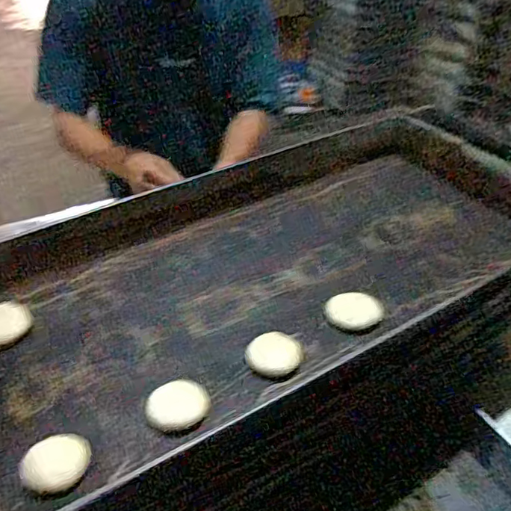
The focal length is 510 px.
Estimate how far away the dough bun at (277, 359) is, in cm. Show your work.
Opposite edges: (244, 356), (303, 356)
Physical span ≈ 6.6 cm
Apparent span = 303 - 244 = 59 px
Distance from the camera = focal length × physical span / apparent span = 510 × 6.6 / 59 = 57.1 cm
